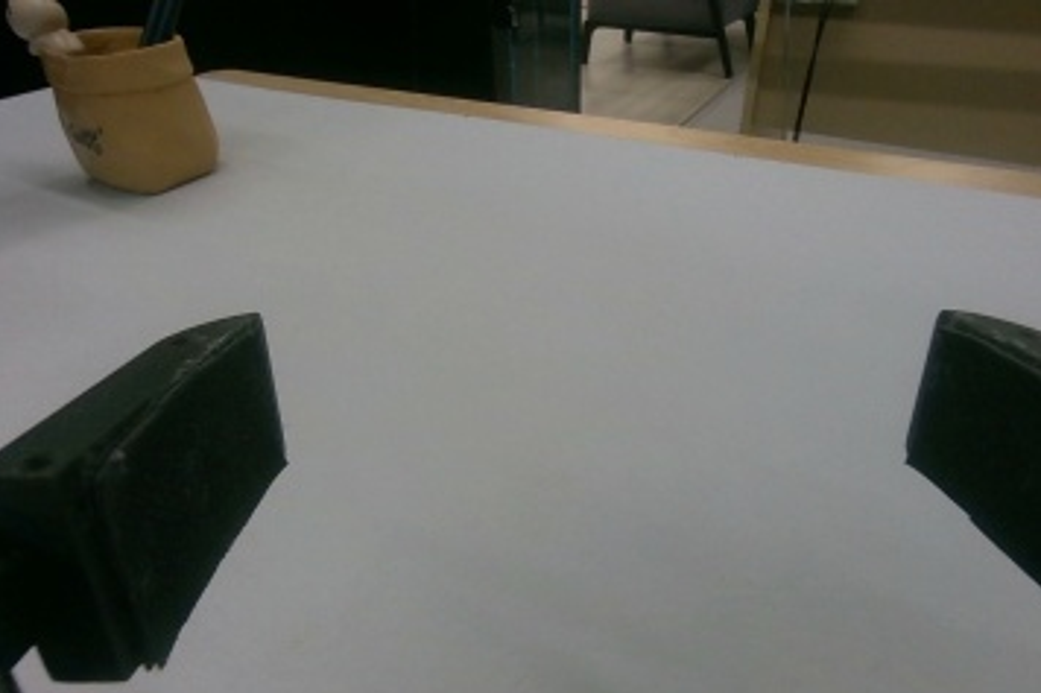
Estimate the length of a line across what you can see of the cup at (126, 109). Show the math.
Physical size ~ 8.0 cm
Edge pixels: (64, 134), (195, 84)
Apparent size = sqrt((195 - 64)**2 + (134 - 84)**2) = 140 px
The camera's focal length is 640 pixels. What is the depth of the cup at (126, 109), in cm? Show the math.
Depth = focal length * physical size / apparent size = 640 * 8.0 / 140 = 36.6 cm
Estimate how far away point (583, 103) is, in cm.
279.1
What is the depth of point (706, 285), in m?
0.280
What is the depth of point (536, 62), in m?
1.774
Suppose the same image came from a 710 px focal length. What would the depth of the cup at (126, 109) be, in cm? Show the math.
Depth = focal length * physical size / apparent size = 710 * 8.0 / 140 = 40.6 cm
